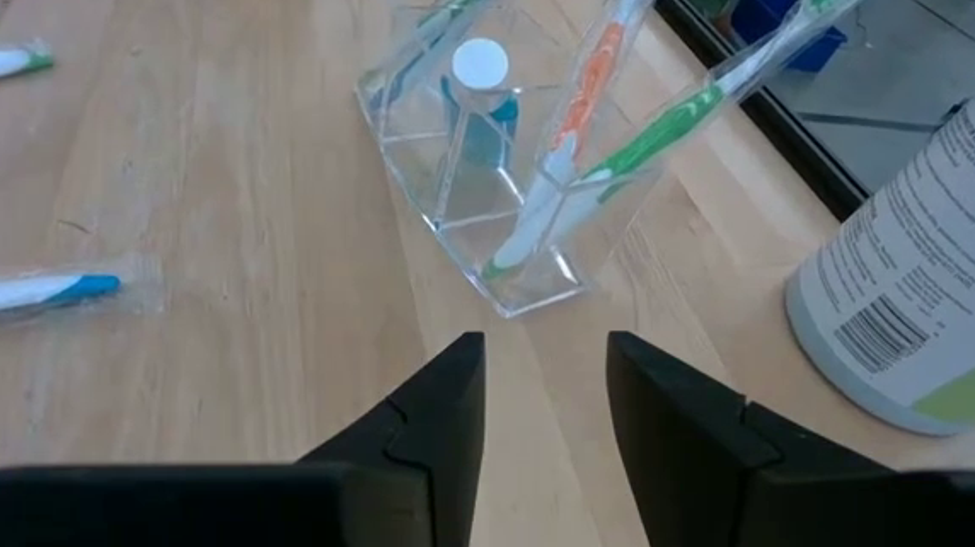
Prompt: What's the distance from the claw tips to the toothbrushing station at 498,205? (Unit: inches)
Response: 7.4in in a straight line.

